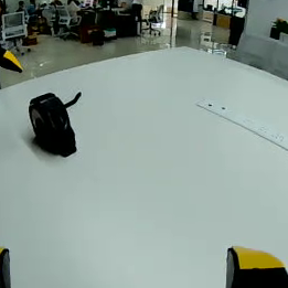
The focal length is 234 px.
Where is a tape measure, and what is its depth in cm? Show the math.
Location: (52, 123)
Endpoints: (50, 150), (55, 95)
Apparent span = sqrt((55 - 50)^2 + (150 - 95)^2) = 55 px
Actual span ≈ 9.1 cm
Depth = focal length * actual span / apparent span = 234 * 9.1 / 55 = 38.7 cm
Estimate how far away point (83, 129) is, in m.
0.45
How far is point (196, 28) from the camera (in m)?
4.99
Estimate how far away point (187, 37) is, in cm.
459.6
